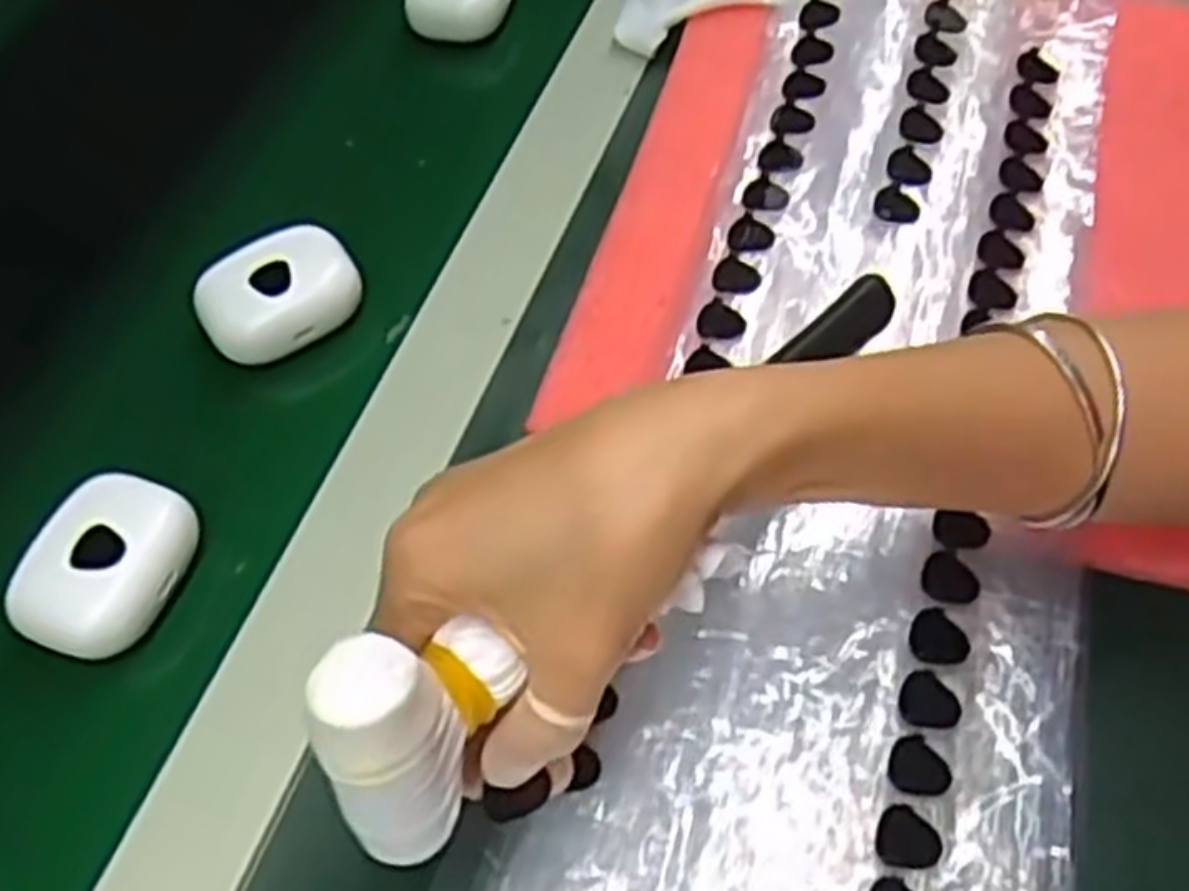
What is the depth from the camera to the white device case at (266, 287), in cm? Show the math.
Edge pixels: (205, 336), (350, 254)
Physical size across the view ≈ 6.4 cm
Apparent size = sqrt((350 - 205)^2 + (336 - 254)^2) = 167 px
Focal length ≈ 1160 px
Distance from the camera = focal length * physical size / apparent size = 1160 * 6.4 / 167 = 44.5 cm
